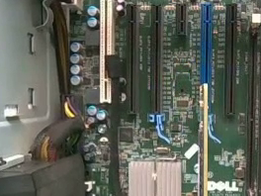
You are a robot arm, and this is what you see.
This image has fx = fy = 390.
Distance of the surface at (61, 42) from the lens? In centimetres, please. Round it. 33
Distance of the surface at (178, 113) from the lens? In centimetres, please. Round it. 33
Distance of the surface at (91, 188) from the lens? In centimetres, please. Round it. 34
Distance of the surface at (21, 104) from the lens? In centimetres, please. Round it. 27
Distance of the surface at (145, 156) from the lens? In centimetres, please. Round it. 33
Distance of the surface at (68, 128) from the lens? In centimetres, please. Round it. 28
